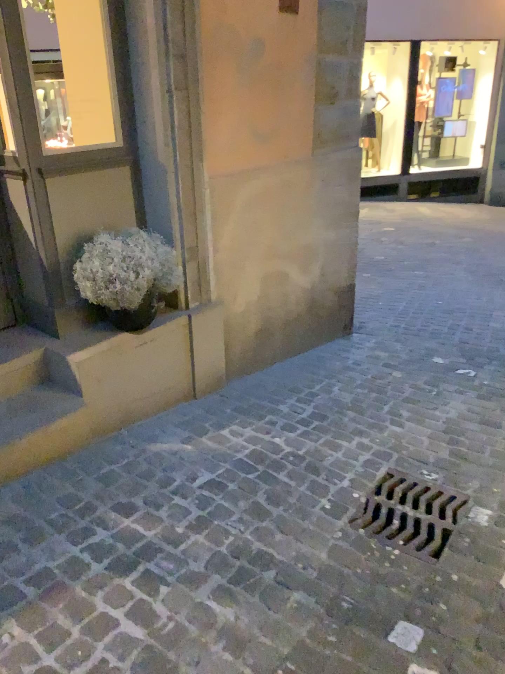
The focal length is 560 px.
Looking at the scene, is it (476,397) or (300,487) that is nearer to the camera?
(300,487)

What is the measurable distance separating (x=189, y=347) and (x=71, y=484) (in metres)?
0.96

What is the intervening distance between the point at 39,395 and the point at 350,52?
2.73 metres

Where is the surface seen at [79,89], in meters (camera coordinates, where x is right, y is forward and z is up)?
(-0.87, 2.82, 1.22)

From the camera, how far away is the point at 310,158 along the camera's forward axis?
339 centimetres

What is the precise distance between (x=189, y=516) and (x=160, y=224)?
56.2 inches

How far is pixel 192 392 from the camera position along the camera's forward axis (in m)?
3.01

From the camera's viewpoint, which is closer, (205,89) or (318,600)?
(318,600)

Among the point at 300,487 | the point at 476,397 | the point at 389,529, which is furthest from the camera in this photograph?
the point at 476,397

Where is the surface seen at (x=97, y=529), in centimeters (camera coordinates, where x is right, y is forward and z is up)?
(-55, 200, -72)

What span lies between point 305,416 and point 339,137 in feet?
5.97

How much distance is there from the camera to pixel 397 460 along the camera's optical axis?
2.63 meters

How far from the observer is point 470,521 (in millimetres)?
2229

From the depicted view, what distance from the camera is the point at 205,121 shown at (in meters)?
2.66

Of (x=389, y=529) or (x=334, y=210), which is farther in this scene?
(x=334, y=210)

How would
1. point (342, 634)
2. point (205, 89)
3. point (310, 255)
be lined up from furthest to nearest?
point (310, 255), point (205, 89), point (342, 634)

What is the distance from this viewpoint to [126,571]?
1825 mm

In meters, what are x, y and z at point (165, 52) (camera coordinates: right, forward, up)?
(-0.38, 2.45, 1.22)

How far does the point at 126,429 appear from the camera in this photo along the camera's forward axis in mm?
2666

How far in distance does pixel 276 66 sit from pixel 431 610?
259 centimetres

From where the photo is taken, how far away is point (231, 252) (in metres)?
3.03

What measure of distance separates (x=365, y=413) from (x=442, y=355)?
1.21 meters

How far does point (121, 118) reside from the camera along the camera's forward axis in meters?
2.64
